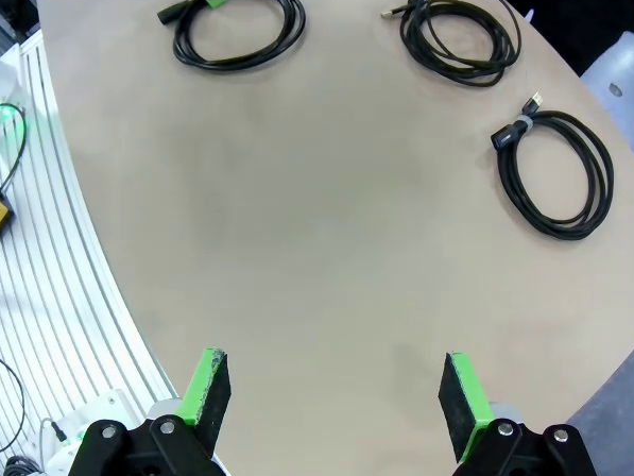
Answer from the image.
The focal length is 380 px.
- Which of the two, point x=275, y=384 or point x=408, y=38, is further from the camera? Tell me briefly.
- Looks like point x=408, y=38.
- Which of the two, point x=332, y=435 or point x=377, y=147, is further from the camera? Tell me briefly.
- Looks like point x=377, y=147.
- From where this photo was taken, how far away is point x=344, y=217 (cm)? Tell me briefly.
- 36.5 cm or so.
- What's the depth of point x=533, y=251 in this frame (cm)? Tell me briefly.
- Depth: 35.0 cm.
